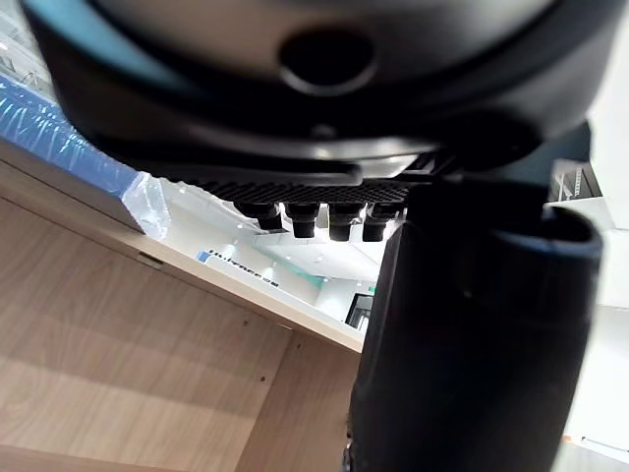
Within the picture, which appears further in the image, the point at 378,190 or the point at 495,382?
the point at 378,190

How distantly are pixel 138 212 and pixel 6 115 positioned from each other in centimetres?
9.4

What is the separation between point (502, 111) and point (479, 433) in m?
0.05

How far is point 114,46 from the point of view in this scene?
3.8 centimetres

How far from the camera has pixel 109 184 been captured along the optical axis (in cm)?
18.3

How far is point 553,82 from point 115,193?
8.71 inches

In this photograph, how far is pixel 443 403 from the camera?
0.05 meters

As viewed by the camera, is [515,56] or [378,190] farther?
[378,190]

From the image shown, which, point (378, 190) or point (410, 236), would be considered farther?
point (378, 190)

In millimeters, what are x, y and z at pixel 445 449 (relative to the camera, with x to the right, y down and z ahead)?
(19, 32, 48)

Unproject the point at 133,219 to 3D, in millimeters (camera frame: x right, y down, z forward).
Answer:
(-164, -29, 249)

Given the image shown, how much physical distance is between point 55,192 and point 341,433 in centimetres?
52.8

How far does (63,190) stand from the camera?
0.24 metres

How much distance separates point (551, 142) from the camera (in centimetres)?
4.2

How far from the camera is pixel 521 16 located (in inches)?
1.28

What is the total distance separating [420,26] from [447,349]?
0.04 meters

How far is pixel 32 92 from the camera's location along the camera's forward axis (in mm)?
180

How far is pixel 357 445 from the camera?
0.201ft

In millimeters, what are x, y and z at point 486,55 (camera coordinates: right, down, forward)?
(19, -24, 35)

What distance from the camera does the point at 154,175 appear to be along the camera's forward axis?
0.06 m
